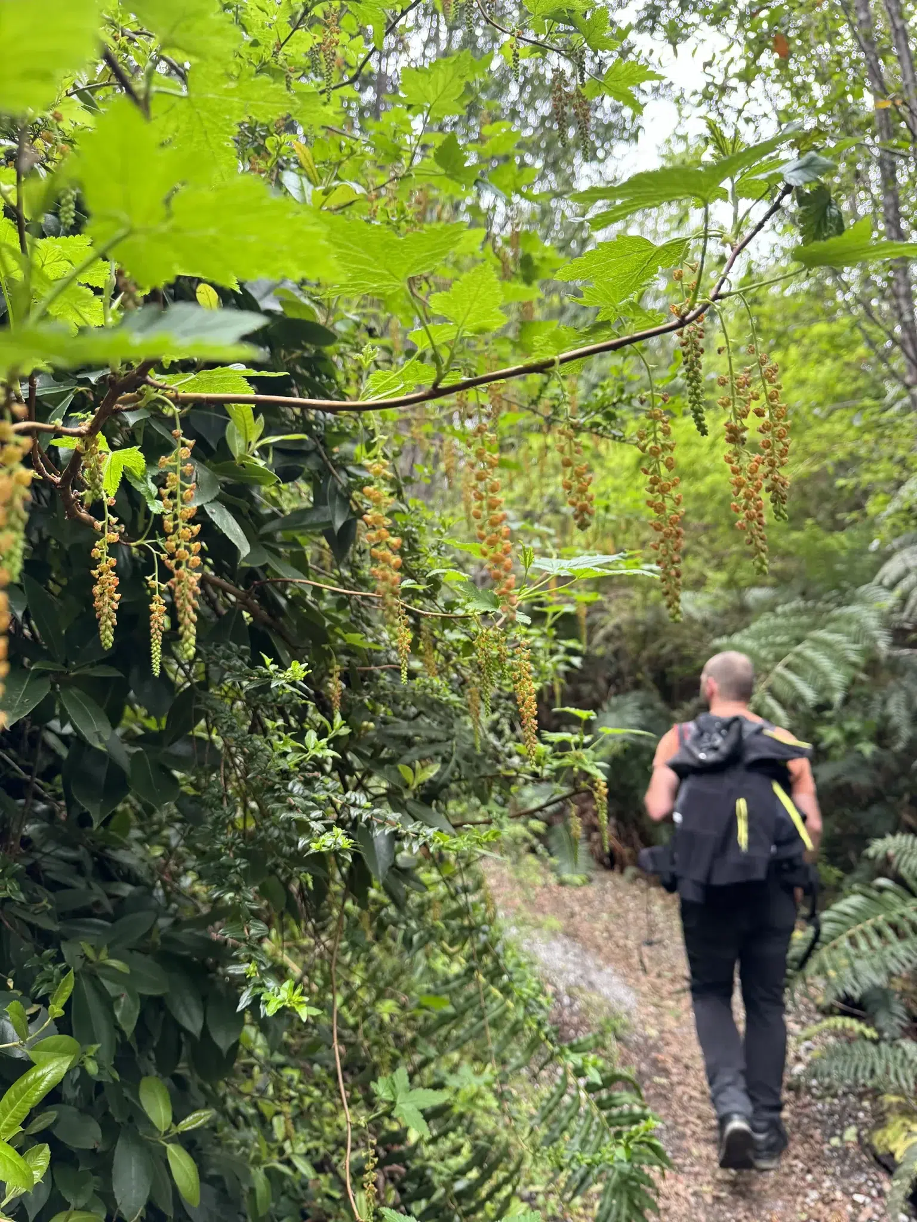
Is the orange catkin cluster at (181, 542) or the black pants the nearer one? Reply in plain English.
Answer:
The orange catkin cluster.
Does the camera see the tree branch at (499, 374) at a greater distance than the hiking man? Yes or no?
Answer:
No
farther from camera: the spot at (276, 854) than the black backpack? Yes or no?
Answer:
No
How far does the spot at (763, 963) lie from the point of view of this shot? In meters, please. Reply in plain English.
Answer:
Its depth is about 3.14 m.
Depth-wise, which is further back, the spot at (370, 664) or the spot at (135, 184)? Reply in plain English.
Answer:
the spot at (370, 664)
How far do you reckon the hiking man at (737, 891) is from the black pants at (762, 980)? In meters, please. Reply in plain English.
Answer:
About 0.28 m, straight-line.
